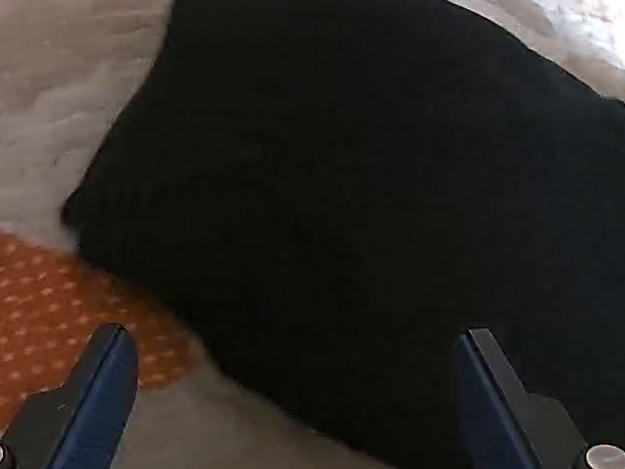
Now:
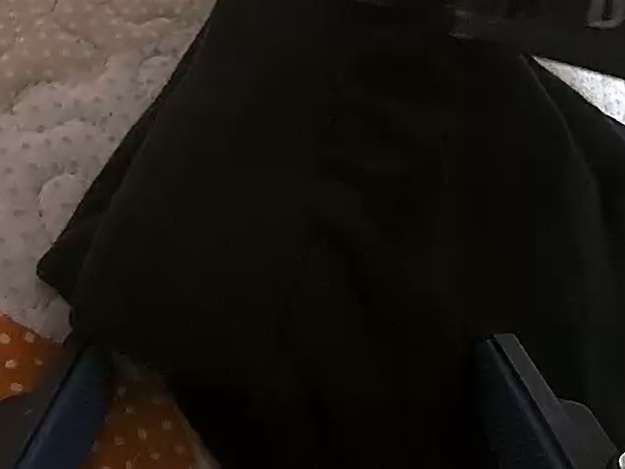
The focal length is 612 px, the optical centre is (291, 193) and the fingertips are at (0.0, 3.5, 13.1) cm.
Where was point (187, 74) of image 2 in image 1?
[158, 70]
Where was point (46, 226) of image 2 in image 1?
[63, 185]
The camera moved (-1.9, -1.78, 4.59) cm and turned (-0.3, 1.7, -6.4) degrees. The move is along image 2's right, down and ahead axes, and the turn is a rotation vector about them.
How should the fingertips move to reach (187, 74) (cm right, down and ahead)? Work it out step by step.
Same point in image 1: (158, 70)
Lens distortion: too large to triangulate
Depth ≈ 13.8 cm
Right of the camera = (x - centre x) × depth / focal length = (187 - 291) × 13.8 / 612 = -2.3 cm
Down from the camera = (y - centre y) × depth / focal length = (74 - 193) × 13.8 / 612 = -2.7 cm
From the fingertips = (right, down, depth) - fingertips = (-2.3, -2.7, 13.8) - (0.0, 3.5, 13.1) = (-2.3, -6.2, 0.7) cm
If I closed now, would that point be between the fingertips? no
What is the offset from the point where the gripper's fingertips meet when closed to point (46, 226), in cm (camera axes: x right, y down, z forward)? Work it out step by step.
Same point in image 1: (63, 185)
Lens distortion: significant, but it mostly cancels in the depth
Corrected for the turn = (63, 185) rotated by (0.3, -1.7, 6.4) degrees = (45, 155)
Shift in y = 155 - 226 = -71 px
Pixels from centre = 155 - 193 = -38 px
Depth = (focal length × move down - pixels from centre × move ahead) / shift = (612 × (-1.78) - (-38) × 4.59) / (-71) = (-1089.36 - (-174.42)) / (-71) = -914.94 / (-71) = 12.9 cm
Right of the camera ≈ -5.5 cm
Down from the camera ≈ 0.7 cm
From the fingertips = (right, down, depth) - fingertips = (-5.5, 0.7, 12.9) - (0.0, 3.5, 13.1) = (-5.5, -2.8, -0.2) cm
If I closed now, would that point be between the fingertips? no
